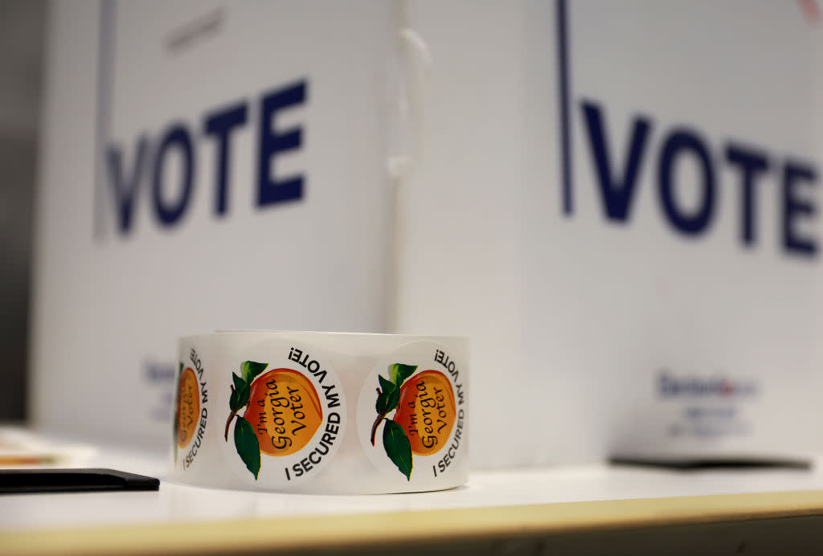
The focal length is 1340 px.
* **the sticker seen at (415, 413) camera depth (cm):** 47.8
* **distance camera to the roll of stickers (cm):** 46.5
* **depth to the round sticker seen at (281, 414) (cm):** 46.6
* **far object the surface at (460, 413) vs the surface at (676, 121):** surface at (676, 121)
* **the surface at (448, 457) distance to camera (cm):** 49.0
